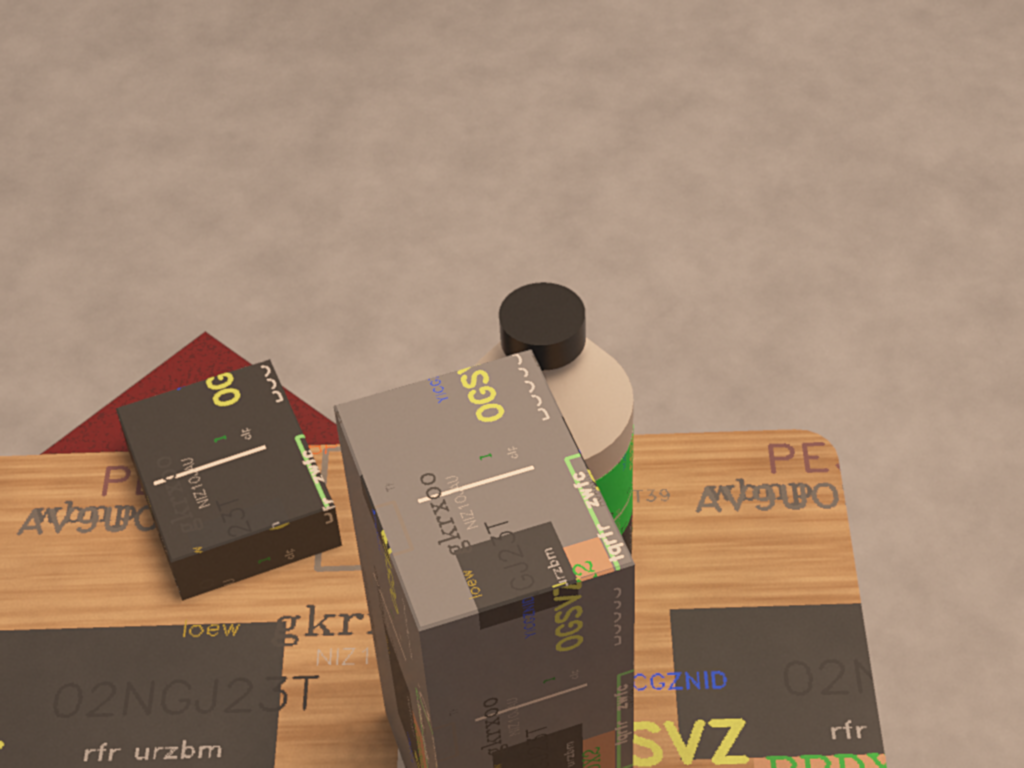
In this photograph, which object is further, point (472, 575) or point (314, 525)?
point (314, 525)

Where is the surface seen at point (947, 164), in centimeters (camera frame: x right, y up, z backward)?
(44.6, 22.5, -198.2)

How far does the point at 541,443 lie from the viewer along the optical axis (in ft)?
1.923

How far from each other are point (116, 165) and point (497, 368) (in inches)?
59.18

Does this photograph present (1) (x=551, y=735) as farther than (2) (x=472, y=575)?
Yes

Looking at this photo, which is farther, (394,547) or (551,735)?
(551,735)

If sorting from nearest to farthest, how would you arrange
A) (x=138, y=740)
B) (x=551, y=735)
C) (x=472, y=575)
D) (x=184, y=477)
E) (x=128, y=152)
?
(x=472, y=575)
(x=551, y=735)
(x=138, y=740)
(x=184, y=477)
(x=128, y=152)

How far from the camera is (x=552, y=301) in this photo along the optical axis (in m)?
0.668

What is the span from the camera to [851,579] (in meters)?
0.765

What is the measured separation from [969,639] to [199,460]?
974 millimetres

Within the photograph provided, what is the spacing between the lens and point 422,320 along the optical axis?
1.866 m

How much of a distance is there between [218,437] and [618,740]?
0.247 metres

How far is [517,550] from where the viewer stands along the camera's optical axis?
560 mm

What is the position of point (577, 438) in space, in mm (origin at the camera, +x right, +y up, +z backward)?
(23, -19, -676)

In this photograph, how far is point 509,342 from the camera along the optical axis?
661 mm

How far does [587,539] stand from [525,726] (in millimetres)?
74

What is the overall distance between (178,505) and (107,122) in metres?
1.387

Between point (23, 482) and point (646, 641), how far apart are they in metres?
0.273

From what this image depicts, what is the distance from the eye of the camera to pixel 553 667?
1.903ft

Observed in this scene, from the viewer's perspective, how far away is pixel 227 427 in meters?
0.795

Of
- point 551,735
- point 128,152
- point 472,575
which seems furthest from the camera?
point 128,152

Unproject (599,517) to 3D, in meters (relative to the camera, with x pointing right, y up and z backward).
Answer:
(0.026, -0.039, -0.566)

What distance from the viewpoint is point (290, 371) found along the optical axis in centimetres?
182.9
